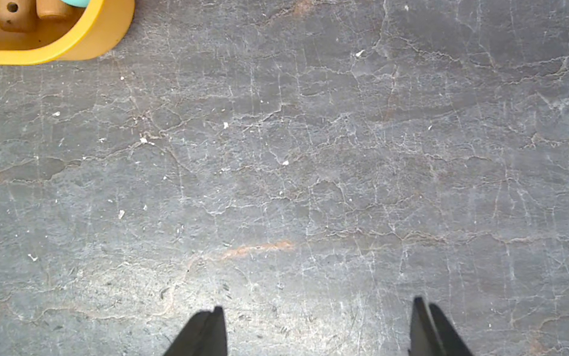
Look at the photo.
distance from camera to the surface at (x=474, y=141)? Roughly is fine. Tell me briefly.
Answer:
Relative to the camera, the surface at (x=474, y=141) sits at a depth of 0.29 m.
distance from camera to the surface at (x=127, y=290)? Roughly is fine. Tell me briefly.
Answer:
Relative to the camera, the surface at (x=127, y=290) sits at a depth of 0.33 m.
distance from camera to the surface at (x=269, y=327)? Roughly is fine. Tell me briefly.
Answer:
Relative to the camera, the surface at (x=269, y=327) sits at a depth of 0.32 m.
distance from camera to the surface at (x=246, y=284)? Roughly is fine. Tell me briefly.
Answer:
Relative to the camera, the surface at (x=246, y=284) sits at a depth of 0.32 m.
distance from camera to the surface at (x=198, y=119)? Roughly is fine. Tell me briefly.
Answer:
Relative to the camera, the surface at (x=198, y=119) sits at a depth of 0.31 m.
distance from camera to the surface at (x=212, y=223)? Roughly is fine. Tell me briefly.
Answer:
Relative to the camera, the surface at (x=212, y=223) sits at a depth of 0.32 m.
